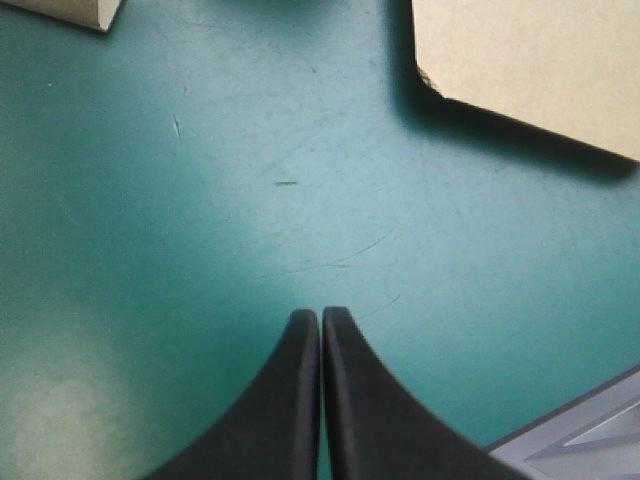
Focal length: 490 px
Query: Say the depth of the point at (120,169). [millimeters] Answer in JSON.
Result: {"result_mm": 201}
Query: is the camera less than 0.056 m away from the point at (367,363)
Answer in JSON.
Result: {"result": false}
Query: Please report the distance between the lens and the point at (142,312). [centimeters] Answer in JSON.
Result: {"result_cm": 19.2}
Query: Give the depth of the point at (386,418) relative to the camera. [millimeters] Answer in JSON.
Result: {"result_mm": 72}
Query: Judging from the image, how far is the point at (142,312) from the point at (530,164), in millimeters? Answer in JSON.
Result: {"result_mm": 173}
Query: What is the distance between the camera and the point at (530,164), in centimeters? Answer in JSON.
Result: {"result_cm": 21.8}
